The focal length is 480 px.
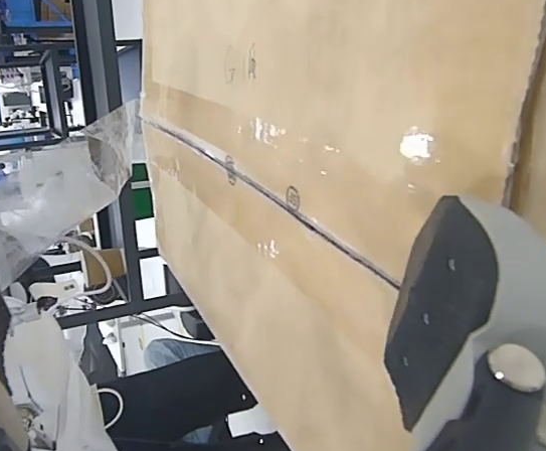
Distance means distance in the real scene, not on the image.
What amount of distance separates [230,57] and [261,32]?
0.031 metres

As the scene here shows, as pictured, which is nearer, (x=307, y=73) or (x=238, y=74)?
(x=307, y=73)

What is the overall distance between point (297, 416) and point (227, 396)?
2.950 ft

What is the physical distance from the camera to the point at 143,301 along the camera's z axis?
846mm

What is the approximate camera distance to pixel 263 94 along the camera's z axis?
186 mm

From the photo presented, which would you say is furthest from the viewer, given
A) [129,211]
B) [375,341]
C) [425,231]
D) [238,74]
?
[129,211]

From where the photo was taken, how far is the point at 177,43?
263mm

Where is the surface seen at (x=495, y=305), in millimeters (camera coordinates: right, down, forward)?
(36, 13, 82)

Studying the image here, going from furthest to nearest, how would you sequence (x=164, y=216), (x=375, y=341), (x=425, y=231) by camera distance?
1. (x=164, y=216)
2. (x=375, y=341)
3. (x=425, y=231)

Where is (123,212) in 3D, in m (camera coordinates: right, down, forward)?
(-0.256, -0.014, 0.802)

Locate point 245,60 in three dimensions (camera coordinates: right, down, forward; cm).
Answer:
(-1.2, -6.6, 19.4)

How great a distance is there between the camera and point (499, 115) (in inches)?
3.96

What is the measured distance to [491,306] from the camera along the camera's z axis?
8.3 centimetres

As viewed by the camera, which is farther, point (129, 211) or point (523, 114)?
point (129, 211)

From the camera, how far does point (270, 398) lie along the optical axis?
0.791 feet

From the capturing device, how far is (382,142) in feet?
0.434

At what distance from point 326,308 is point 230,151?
88mm

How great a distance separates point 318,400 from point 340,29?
5.42 inches

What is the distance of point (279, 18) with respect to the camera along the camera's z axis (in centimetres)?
16.6

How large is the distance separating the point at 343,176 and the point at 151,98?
0.214m

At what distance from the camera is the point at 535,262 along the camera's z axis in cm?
8.7

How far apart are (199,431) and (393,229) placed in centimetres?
101.5

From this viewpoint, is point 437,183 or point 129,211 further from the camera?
point 129,211
